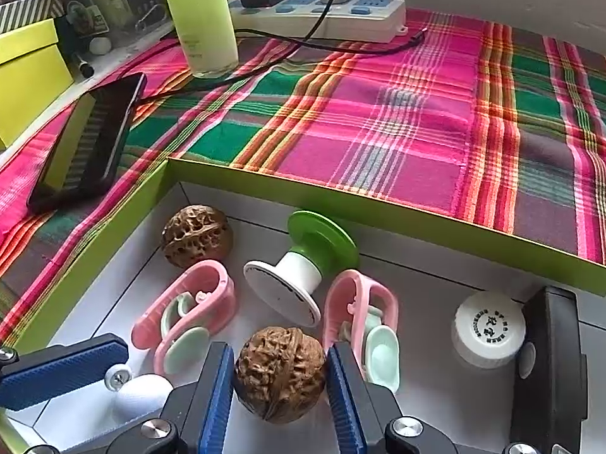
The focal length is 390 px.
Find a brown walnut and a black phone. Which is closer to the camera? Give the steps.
Brown walnut: at (279, 374), depth ≈ 11.0 cm
Black phone: at (93, 140), depth ≈ 26.8 cm
Compare the depths: 11.0 < 26.8
Closer to the camera: brown walnut
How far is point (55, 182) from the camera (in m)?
0.249
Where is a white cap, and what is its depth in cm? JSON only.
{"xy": [488, 329], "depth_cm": 11.5}
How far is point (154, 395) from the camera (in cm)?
12.4
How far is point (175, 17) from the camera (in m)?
0.278
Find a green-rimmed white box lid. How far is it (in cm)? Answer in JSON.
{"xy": [342, 203], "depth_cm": 14.9}
